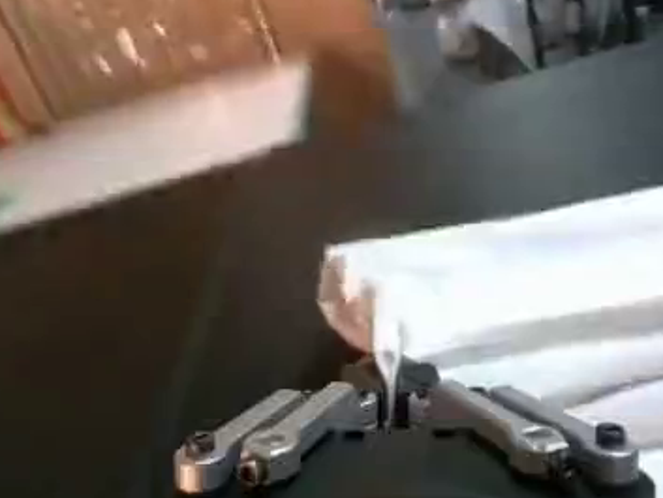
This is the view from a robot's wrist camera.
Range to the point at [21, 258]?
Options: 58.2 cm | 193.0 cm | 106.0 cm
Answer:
58.2 cm
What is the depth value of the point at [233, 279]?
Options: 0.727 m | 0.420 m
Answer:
0.420 m
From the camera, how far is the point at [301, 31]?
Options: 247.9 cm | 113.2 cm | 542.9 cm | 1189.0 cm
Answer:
113.2 cm
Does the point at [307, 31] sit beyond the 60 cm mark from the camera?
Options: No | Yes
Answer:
Yes
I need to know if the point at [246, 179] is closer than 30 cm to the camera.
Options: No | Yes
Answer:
No
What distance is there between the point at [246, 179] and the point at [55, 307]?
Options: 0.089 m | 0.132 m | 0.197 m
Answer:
0.197 m
